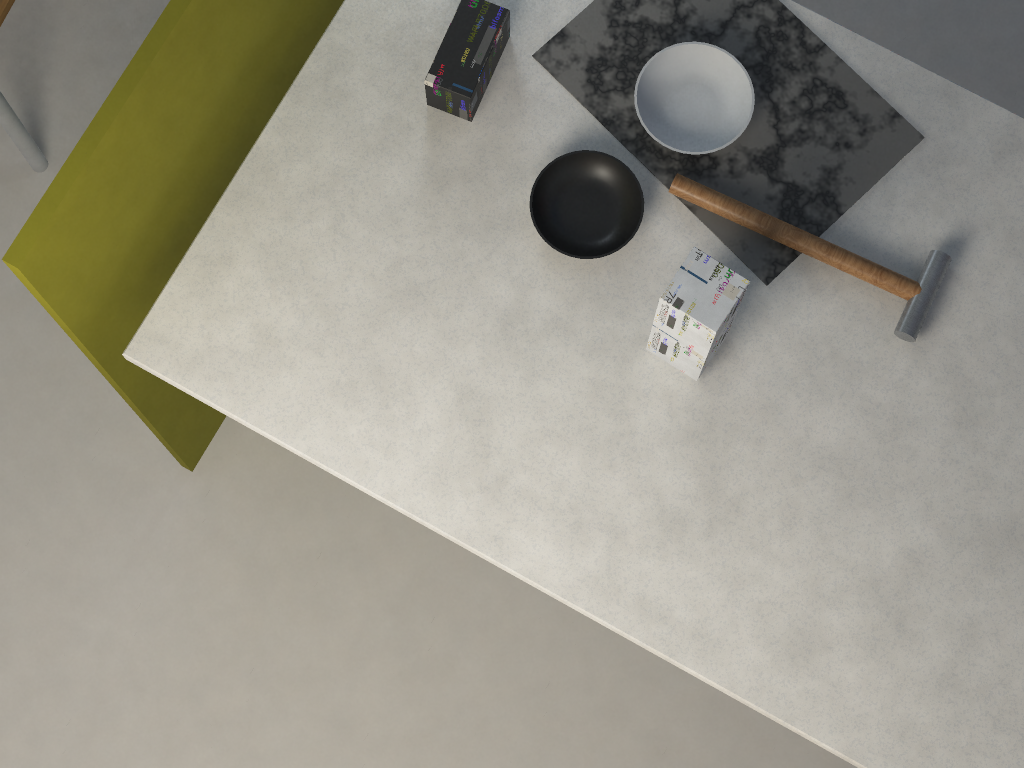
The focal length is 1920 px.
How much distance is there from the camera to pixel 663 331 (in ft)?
7.03

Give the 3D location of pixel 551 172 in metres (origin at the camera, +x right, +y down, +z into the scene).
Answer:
(0.047, -0.252, 2.281)

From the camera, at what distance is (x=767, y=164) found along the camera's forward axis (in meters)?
2.30

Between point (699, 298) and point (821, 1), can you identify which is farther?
point (821, 1)

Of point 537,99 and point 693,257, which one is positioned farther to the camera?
point 537,99

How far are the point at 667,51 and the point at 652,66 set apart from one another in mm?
26

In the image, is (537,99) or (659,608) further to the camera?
(537,99)

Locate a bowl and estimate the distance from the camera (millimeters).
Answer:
[586, 204], 2290 millimeters

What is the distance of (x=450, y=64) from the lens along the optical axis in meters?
2.25

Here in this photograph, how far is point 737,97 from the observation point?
2310mm

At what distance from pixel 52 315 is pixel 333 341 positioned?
1.059 ft

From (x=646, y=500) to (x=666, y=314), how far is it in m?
0.25

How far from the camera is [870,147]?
7.573 ft

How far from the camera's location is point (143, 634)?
2989 mm

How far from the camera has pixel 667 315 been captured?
2080mm

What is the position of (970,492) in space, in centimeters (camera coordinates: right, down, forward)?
(52.9, 12.5, 221.2)

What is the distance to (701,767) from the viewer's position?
294.0 cm

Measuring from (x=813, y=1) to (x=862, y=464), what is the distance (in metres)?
1.26
